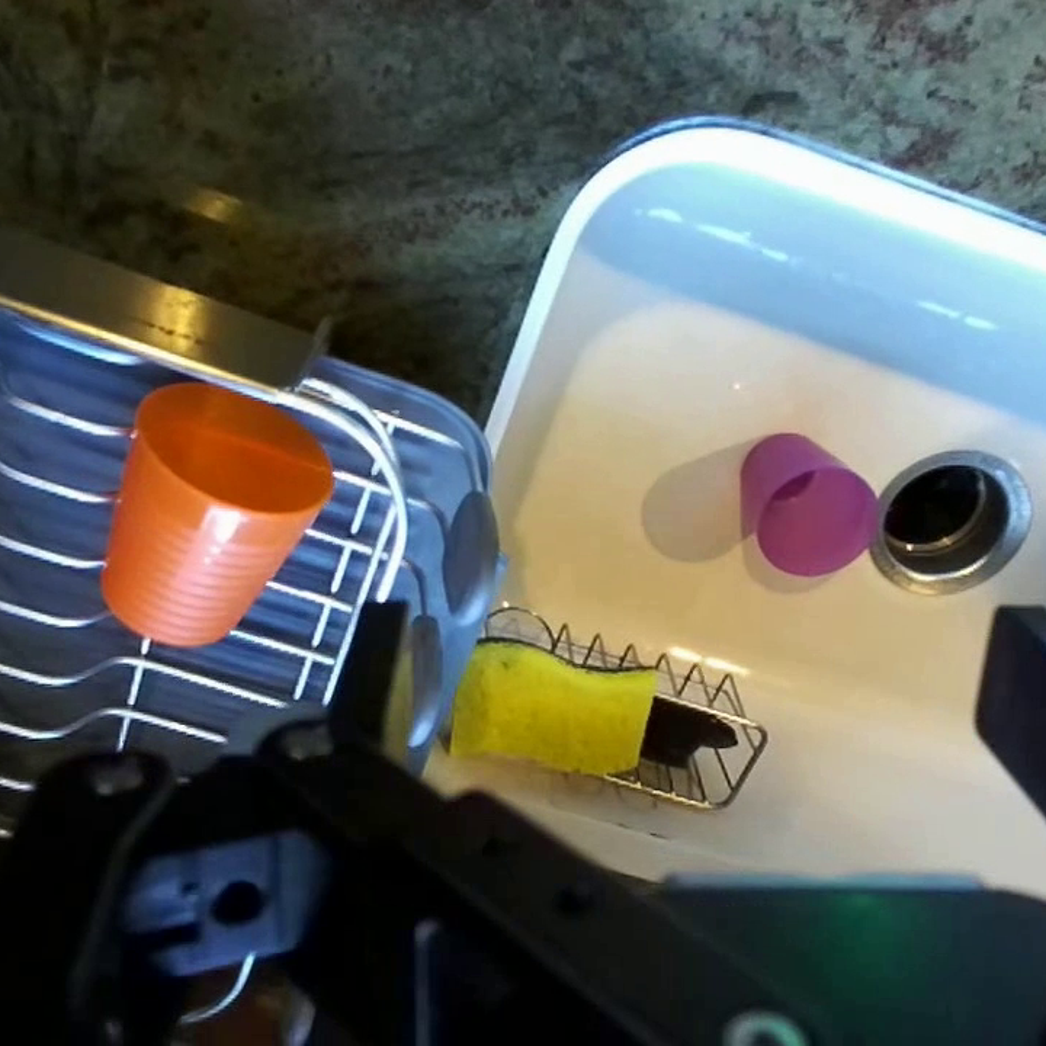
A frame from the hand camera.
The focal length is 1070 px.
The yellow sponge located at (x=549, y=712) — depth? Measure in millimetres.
633
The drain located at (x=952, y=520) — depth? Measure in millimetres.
781
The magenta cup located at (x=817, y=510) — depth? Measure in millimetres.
687
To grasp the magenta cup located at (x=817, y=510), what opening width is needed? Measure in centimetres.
10.0
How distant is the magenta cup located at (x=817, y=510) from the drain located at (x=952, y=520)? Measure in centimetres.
15.9
